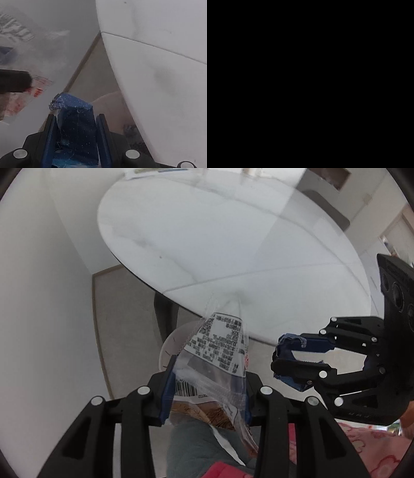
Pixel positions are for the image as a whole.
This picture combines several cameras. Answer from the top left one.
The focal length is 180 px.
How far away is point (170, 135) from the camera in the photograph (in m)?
0.196

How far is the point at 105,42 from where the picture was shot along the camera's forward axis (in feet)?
0.881

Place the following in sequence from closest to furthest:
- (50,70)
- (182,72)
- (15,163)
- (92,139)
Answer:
(15,163) < (92,139) < (50,70) < (182,72)

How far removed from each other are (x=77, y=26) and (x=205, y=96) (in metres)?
0.909

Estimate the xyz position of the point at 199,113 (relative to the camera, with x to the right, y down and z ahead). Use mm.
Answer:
(118, 37, 198)

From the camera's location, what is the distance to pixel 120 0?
0.985 ft

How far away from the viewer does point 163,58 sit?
23.8 cm

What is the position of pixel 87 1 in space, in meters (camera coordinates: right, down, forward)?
(-0.081, -0.484, 0.990)

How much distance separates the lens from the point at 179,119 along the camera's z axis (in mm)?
202

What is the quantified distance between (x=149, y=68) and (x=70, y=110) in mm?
148

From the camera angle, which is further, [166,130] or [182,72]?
[182,72]

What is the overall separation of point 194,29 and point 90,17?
91.6 cm

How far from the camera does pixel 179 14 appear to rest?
263 mm

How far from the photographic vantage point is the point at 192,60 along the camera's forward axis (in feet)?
0.748

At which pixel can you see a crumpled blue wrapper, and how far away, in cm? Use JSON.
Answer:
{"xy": [74, 145], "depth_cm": 10.5}

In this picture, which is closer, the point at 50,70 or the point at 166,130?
the point at 50,70

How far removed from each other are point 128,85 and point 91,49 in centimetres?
98.9

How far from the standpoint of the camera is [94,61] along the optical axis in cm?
114.5
